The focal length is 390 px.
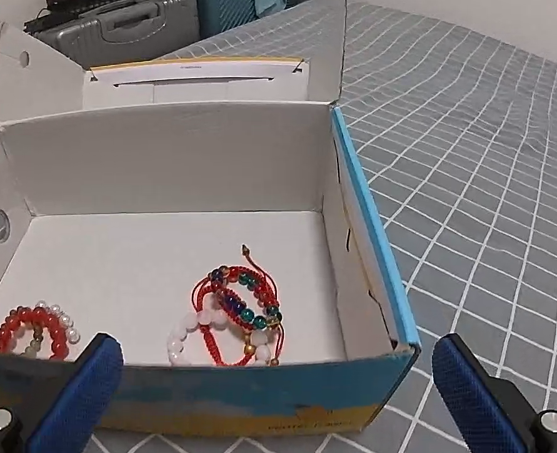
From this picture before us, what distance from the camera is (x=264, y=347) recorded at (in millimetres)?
266

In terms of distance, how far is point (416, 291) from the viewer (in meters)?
0.313

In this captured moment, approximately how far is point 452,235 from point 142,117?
0.323 meters

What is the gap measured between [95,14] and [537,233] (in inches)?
39.03

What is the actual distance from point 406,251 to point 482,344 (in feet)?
0.383

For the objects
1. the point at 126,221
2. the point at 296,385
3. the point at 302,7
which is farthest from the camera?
the point at 302,7

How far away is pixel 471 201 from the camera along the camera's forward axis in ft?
1.395

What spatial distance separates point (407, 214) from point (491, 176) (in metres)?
0.188

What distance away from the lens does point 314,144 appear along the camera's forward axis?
1.098 feet

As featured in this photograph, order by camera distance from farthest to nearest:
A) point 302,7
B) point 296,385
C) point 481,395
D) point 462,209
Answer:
point 302,7
point 462,209
point 296,385
point 481,395

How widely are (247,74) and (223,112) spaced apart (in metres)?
0.243

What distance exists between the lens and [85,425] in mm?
79

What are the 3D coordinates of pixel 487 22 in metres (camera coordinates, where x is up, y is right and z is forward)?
(0.629, 0.639, 0.939)

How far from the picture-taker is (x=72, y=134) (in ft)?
1.031

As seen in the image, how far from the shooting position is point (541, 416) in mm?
62

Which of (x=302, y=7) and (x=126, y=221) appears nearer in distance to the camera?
(x=126, y=221)

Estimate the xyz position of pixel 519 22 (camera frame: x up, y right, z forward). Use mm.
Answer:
(617, 721, 871)

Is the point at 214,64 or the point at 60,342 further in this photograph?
the point at 214,64

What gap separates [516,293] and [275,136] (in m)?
0.267

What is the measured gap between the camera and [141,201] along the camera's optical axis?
37.2 centimetres

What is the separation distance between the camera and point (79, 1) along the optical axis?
77.3cm

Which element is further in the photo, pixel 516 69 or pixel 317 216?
pixel 516 69

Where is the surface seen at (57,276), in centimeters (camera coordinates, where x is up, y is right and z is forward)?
(-4.6, -20.7, 31.7)
